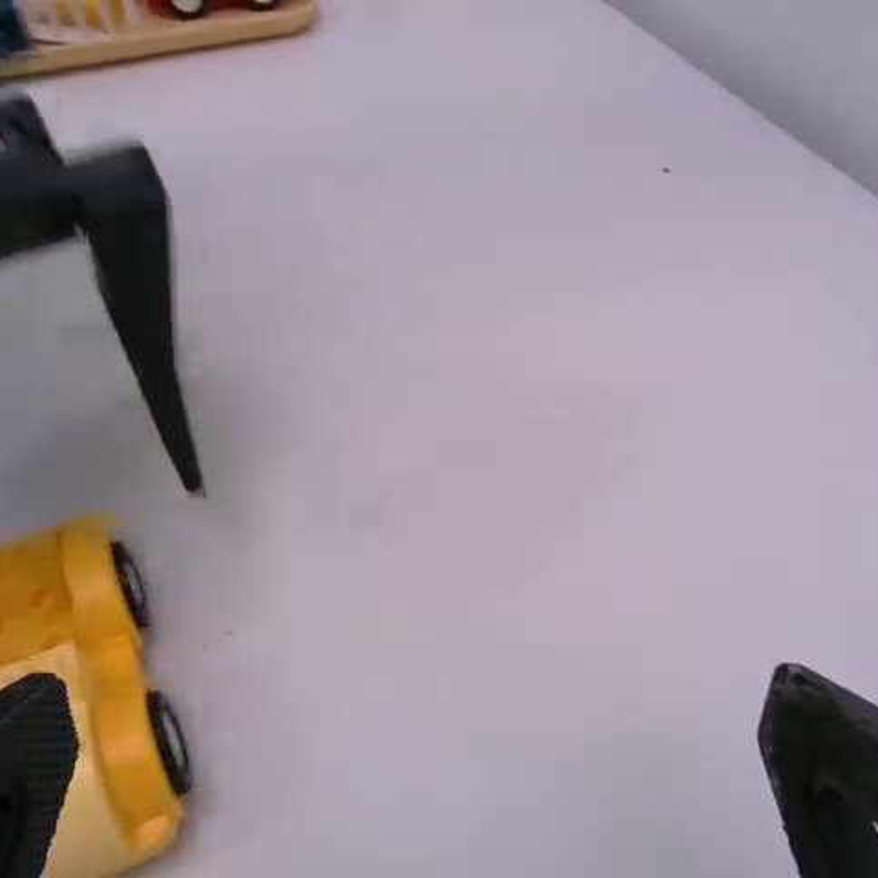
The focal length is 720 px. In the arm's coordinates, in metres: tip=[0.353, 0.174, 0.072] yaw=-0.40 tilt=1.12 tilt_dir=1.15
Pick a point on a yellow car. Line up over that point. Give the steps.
Yellow car: at (52, 602)
Where the gripper would land: (395, 855)
Error right in the image ~ -0.093 m
Error up in the image ~ 0.053 m
Image right, in the arm's axes = (cos(yaw), sin(yaw)) = (cos(-0.40), sin(-0.40)) = (0.921, -0.389)
Image up, in the arm's axes = (-sin(yaw), cos(yaw)) = (0.389, 0.921)
Move = error right * image right + error up * image up = -0.093 * (0.921, -0.389) + 0.053 * (0.389, 0.921) = (-0.065, 0.085) m
New position = tip + move = (0.353, 0.174) + (-0.065, 0.085) = (0.288, 0.259) m
Length of the move = sqrt((-0.065)**2 + 0.085**2) = 0.107 m
Lined up already (within 0.02 m)? 0.107 >= 0.02, so no
